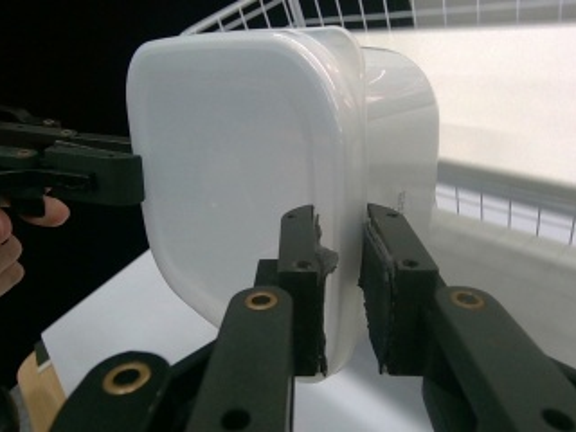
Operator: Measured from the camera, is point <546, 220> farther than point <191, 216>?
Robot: Yes
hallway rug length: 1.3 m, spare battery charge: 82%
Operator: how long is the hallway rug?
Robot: the hallway rug is 1.3 m long.
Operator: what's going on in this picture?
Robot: a dark gripper has its two jaws around the edge of a whitish plastic container, with another dark gripper and part of a hand at the left and white wire racks behind.
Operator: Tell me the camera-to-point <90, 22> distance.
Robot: About 1011 mm
